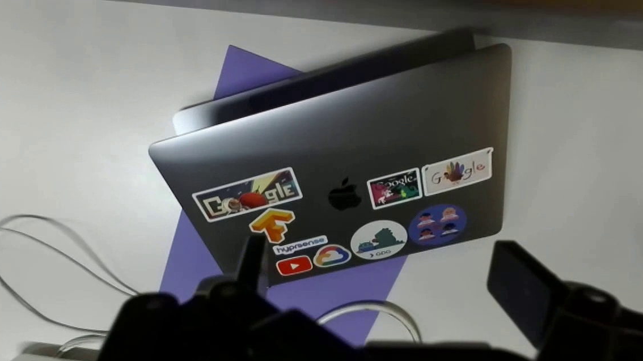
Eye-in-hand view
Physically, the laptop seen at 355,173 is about 11.8 inches in length.
